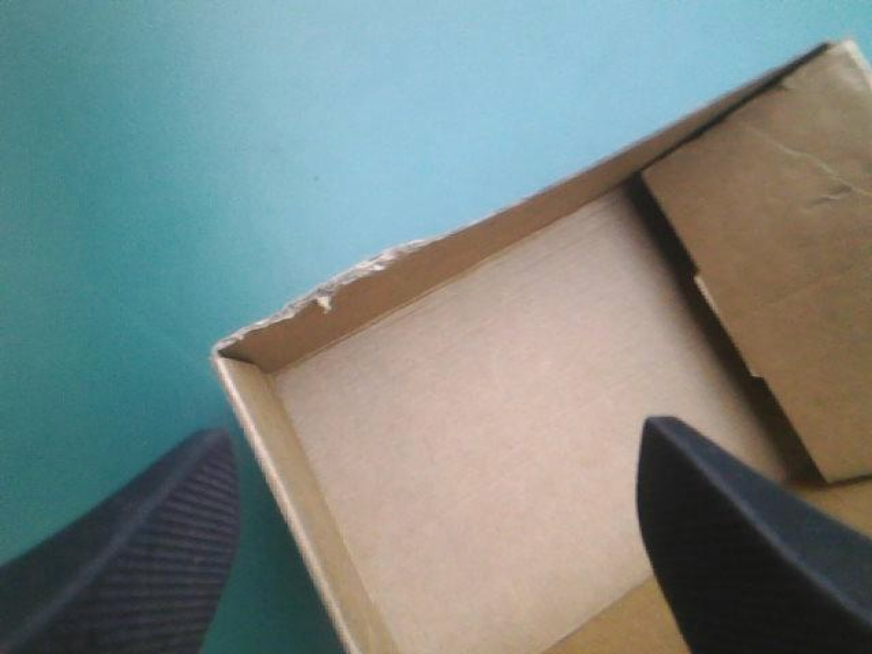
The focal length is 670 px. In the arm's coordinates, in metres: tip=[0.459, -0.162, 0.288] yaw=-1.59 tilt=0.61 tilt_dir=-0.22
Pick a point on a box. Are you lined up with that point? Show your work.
Box: at (443, 408)
Spot straight below the gripper: (380, 460)
Gap right in the image ≈ 0.028 m
Gap up in the image ≈ 0.022 m
Image right, in the arm's axes = (cos(yaw), sin(yaw)) = (cos(-1.59), sin(-1.59)) = (-0.019, -1.000)
Image up, in the arm's axes = (-sin(yaw), cos(yaw)) = (1.000, -0.019)
Move = gap right · image right + gap up · image up = 0.028 · (-0.019, -1.000) + 0.022 · (1.000, -0.019) = (0.021, -0.028) m
Goal = tip + move = (0.459, -0.162) + (0.021, -0.028) = (0.480, -0.190) m
Length of the move = √(0.021² + (-0.028)²) = 0.035 m
Lined up (within 0.02 m)? 0.035 ≥ 0.02, so no
